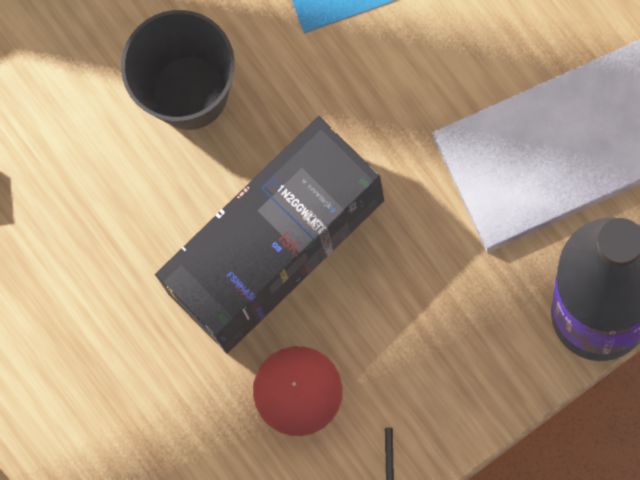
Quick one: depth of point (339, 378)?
2.03 m

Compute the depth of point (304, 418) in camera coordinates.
2.01 m

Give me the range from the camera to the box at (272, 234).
1.99 m

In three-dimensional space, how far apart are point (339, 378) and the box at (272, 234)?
0.12 m

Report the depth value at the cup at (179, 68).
2.11 m

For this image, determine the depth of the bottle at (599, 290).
1.84 m

